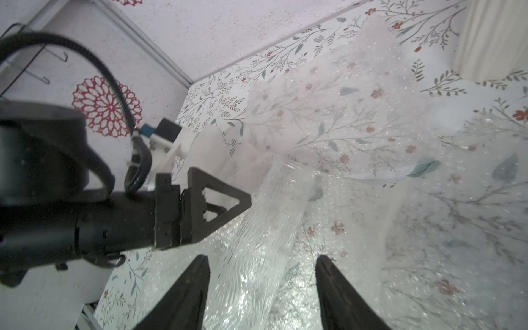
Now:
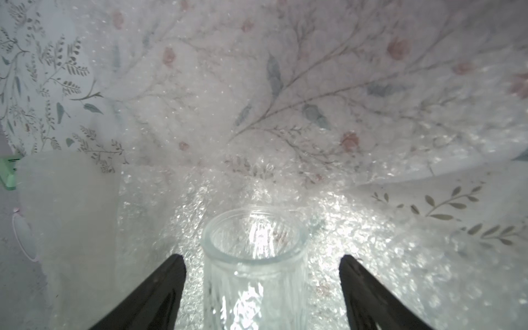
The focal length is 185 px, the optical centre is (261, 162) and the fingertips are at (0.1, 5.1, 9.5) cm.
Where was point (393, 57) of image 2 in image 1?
[367, 131]
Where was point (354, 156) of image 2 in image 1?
[344, 164]
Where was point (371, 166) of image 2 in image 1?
[351, 169]
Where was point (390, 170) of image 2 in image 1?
[358, 172]
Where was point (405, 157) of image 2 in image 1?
[365, 168]
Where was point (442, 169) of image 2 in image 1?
[379, 175]
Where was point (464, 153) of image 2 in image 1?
[388, 170]
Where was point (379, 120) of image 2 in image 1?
[358, 152]
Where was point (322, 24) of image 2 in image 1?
[344, 116]
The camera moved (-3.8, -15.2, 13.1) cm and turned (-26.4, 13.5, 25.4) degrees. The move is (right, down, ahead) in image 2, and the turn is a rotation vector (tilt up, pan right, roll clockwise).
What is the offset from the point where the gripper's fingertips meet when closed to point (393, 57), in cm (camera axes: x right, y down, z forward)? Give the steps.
Match in image 1: (367, 131)
Lens distortion: small
Without the rotation = (367, 131) rotated by (26.4, -13.5, -25.4) degrees = (288, -5)
Disparity in x = 288 - 393 = -105 px
Pixels from centre = 288 - 261 = 27 px
Depth = (focal length * move right - pixels from centre * move ahead) / disparity = (185 * (-3.8) - 27 * 13.1) / (-105) = (-703 - 353.7) / (-105) = -1056.7 / (-105) = 10.1 cm
Right of the camera: about 7.2 cm
Down from the camera: about -5.4 cm
Offset = (right, down, depth) - fingertips = (7.2, -5.4, 10.1) - (0.1, 5.1, 9.5) = (7.1, -10.5, 0.6) cm
Would closing now pinch that exact spot? no
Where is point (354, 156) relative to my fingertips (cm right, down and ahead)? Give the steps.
Match in image 1: (344, 164)
Lens distortion: small
Without the rotation = (344, 164) rotated by (26.4, -13.5, -25.4) degrees = (277, 48)
Disparity in y = 48 - 156 = -108 px
Pixels from centre = 48 - 162 = -114 px
Depth = (focal length * move down - pixels from centre * move ahead) / disparity = (185 * (-15.2) - (-114) * 13.1) / (-108) = (-2812 - (-1493.4)) / (-108) = -1318.6 / (-108) = 12.2 cm
Right of the camera = (x - centre x) * depth / focal length = (354 - 261) * 12.2 / 185 = 6.1 cm
Down from the camera = (y - centre y) * depth / focal length = (156 - 162) * 12.2 / 185 = -0.4 cm
Offset = (right, down, depth) - fingertips = (6.1, -0.4, 12.2) - (0.1, 5.1, 9.5) = (6.0, -5.5, 2.7) cm
Would closing now pinch that exact spot? no
